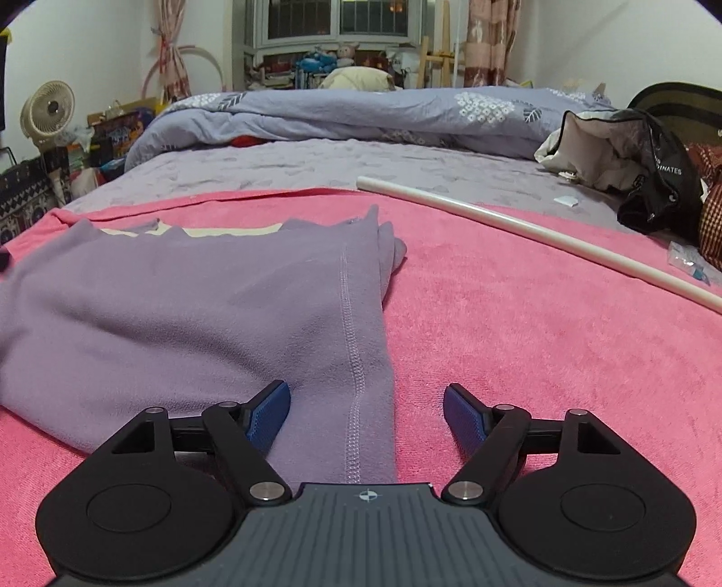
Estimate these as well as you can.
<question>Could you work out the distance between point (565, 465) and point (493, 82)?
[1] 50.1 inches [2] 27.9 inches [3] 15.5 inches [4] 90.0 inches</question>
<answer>[4]</answer>
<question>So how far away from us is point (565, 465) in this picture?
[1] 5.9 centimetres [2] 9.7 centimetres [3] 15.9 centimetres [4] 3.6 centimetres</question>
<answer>[1]</answer>
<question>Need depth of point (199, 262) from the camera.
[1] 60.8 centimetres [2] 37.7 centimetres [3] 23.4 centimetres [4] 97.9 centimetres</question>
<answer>[3]</answer>
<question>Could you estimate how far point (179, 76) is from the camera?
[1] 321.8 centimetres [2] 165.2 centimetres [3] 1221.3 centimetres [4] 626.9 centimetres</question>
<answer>[2]</answer>
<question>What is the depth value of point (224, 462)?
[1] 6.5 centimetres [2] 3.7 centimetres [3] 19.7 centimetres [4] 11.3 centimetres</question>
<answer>[1]</answer>
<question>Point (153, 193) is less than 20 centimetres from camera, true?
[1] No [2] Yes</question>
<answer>[1]</answer>
